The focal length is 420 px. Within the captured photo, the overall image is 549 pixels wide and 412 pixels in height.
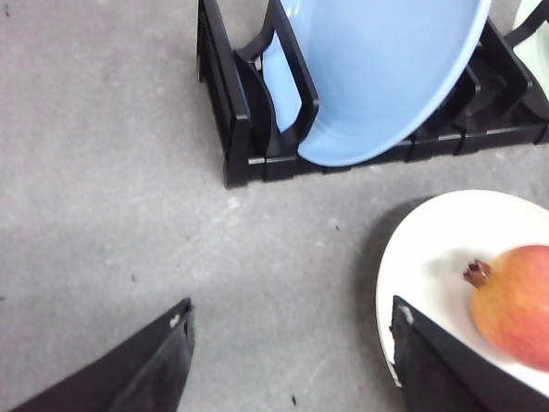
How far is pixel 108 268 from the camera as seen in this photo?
27.6cm

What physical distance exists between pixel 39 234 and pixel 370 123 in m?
0.23

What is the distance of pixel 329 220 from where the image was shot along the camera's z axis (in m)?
0.32

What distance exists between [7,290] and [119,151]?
0.12 metres

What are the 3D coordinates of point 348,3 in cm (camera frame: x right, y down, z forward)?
(5.6, -15.3, 31.7)

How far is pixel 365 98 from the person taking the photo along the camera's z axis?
0.30 meters

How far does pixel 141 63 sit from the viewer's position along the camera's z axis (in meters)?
0.36

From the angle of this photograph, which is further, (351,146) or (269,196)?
(269,196)

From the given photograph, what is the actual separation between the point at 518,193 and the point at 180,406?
0.33 meters

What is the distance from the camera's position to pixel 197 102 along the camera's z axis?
355 mm

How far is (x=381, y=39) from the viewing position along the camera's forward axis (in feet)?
0.93

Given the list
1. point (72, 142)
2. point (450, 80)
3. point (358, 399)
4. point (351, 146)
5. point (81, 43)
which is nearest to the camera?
point (450, 80)

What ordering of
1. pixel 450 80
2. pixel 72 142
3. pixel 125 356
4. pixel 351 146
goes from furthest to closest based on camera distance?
pixel 72 142 → pixel 351 146 → pixel 450 80 → pixel 125 356

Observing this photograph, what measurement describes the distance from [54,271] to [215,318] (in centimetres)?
10.3

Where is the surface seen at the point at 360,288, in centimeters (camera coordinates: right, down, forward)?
(6.2, 5.9, 29.9)

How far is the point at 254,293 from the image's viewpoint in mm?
284

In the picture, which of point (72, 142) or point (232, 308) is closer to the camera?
point (232, 308)

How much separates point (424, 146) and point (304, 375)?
0.21 meters

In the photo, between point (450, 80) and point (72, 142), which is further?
point (72, 142)

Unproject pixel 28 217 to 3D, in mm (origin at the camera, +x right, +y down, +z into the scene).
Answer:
(-160, 7, 283)

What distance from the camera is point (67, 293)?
264 millimetres

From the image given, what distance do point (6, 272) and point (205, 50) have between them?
21.1cm

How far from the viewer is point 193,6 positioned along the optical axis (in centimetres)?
41.1
